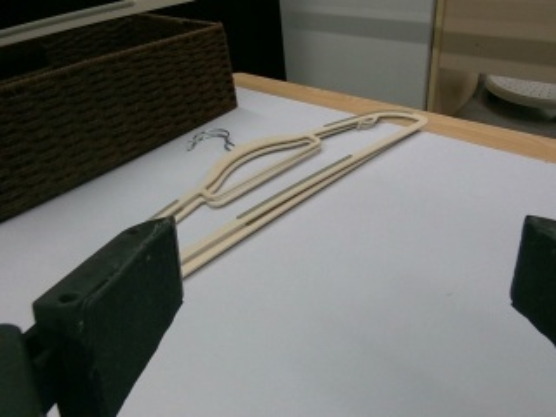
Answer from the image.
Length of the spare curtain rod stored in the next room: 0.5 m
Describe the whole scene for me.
A white surface with a light wood edge holds beige hangers and a dark brown woven basket at the left. Dark gripper fingers come in from both sides at the bottom of the view. The background has a black area, a pale grey panel and a round light-coloured object at the right.
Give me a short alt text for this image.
Beige hangers lying on a white tabletop beside a brown woven basket, seen between gripper fingers.
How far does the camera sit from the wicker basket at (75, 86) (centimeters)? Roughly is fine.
42
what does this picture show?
It shows a robot gripper's view of beige clothes hangers on a white surface next to a brown wicker basket.
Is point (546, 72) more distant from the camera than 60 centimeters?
yes
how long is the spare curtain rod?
0.5 m
